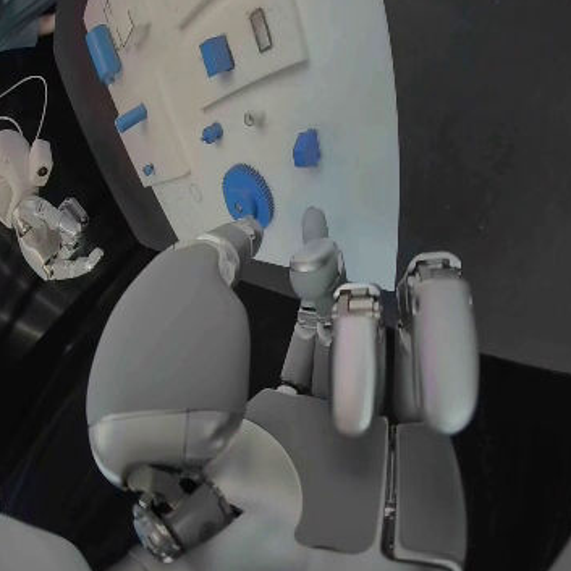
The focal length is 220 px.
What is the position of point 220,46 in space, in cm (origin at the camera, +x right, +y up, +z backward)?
(-4.6, 14.0, -11.8)

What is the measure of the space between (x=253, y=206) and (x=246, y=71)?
100 millimetres

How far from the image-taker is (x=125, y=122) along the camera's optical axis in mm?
182

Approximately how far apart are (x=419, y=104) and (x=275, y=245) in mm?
184

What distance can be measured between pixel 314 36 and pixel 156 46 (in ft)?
0.571

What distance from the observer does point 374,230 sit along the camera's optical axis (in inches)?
6.90

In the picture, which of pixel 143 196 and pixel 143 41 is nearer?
pixel 143 41

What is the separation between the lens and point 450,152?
0.364ft

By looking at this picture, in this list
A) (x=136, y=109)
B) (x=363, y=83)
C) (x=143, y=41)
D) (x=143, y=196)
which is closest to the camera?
(x=363, y=83)

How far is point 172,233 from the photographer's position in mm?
414

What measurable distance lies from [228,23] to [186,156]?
154 millimetres

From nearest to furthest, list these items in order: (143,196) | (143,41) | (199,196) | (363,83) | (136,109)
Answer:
1. (363,83)
2. (143,41)
3. (136,109)
4. (199,196)
5. (143,196)

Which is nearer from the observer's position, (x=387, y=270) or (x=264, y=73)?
(x=264, y=73)

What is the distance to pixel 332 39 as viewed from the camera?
101mm

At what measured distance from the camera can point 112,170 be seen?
40.2 cm

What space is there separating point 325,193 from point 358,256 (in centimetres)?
5.7

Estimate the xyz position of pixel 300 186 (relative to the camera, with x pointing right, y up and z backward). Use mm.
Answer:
(13, 70, -188)

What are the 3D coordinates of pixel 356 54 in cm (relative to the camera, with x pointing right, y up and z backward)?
(4.6, 11.2, -10.1)

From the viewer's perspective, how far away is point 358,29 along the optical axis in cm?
9.1

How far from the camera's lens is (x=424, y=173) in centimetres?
12.9

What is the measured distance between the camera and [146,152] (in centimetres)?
25.8

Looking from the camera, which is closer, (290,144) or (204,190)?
(290,144)

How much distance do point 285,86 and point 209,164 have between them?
12.8 centimetres
